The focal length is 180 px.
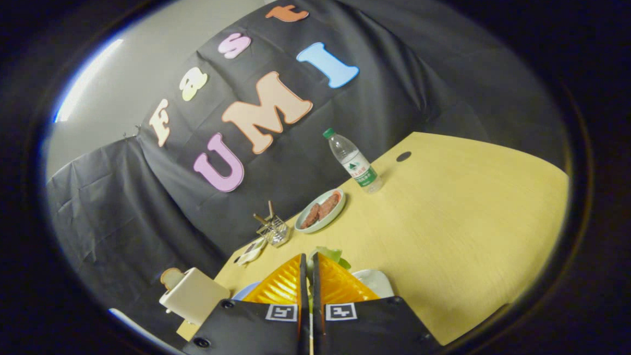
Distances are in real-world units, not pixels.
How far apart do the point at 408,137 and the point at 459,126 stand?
30.8cm

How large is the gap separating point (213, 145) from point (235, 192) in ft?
1.067

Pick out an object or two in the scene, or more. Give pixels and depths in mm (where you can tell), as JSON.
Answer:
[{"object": "toaster", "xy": [192, 295], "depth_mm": 298}, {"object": "white tray", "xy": [376, 281], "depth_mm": 197}, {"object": "water bottle", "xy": [353, 160]}, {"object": "plate", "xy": [320, 211], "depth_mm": 582}, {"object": "leafy greens", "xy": [333, 254]}, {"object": "table", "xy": [450, 228], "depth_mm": 199}]

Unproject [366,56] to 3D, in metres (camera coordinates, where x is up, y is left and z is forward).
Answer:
(0.647, -0.238, 0.617)

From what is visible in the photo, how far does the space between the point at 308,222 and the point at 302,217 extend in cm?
8.1

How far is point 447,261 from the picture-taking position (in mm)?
157

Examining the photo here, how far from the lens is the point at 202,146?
85.6cm

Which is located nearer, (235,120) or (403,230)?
(403,230)

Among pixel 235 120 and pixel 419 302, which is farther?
pixel 235 120

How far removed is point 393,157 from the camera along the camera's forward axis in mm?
603

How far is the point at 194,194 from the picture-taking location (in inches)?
36.85

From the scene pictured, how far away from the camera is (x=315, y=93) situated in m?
0.736

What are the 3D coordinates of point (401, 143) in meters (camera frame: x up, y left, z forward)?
(0.163, -0.355, 0.667)

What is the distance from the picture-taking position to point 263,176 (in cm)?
87.4

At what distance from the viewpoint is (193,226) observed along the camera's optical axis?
94.6 centimetres

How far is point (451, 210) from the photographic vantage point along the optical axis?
0.225 meters

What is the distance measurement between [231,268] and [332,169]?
2.391 ft

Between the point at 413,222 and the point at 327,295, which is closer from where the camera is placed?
the point at 327,295
